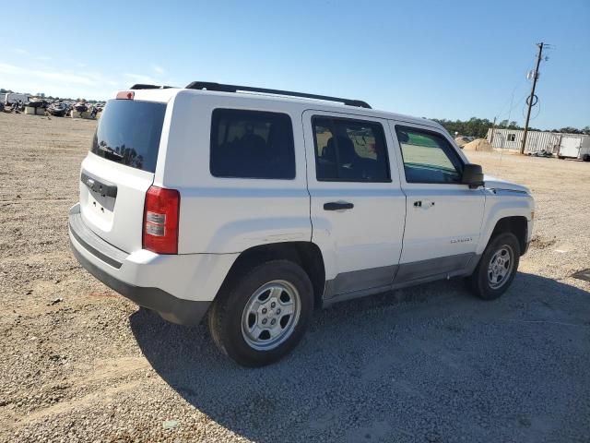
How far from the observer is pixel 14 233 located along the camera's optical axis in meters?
6.28

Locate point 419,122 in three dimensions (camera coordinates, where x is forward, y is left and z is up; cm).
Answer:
(467, -125, 99)

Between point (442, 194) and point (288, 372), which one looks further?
point (442, 194)

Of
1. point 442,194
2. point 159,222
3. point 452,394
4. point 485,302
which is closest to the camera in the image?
point 159,222

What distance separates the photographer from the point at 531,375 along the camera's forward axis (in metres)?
3.91

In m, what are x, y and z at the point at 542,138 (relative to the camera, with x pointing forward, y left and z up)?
(56.81, -30.01, 10.00)

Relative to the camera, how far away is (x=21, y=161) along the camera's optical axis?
1338 centimetres

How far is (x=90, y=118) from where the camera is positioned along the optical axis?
181 feet

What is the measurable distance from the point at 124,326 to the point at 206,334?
717 mm

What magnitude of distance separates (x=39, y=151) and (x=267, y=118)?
1582 centimetres

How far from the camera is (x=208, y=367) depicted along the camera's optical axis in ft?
11.8

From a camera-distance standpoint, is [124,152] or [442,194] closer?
[124,152]

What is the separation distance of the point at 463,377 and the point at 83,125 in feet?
133

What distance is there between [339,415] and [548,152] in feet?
194

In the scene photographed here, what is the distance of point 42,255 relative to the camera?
18.2 ft

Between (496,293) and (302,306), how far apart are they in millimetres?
2977

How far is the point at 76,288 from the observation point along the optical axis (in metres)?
4.72

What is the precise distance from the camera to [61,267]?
5.24 meters

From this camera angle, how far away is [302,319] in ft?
12.5

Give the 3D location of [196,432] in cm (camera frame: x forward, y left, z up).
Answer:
(287, 60, -129)

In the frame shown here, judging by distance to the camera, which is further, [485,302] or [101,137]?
[485,302]

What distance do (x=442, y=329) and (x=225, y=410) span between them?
97.8 inches

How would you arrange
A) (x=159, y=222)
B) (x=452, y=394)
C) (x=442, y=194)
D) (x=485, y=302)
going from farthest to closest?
(x=485, y=302)
(x=442, y=194)
(x=452, y=394)
(x=159, y=222)
